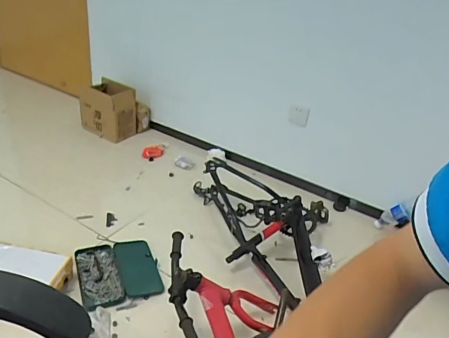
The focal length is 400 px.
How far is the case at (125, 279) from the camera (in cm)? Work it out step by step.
Opposite edges: (78, 281), (157, 263)
True size ≈ 26.0 cm
Size in pixels = √((157 − 78)² + (281 − 263)²) = 81 px
Distance from the camera = focal length × true size / size in pixels = 400 × 26.0 / 81 = 128.4 cm
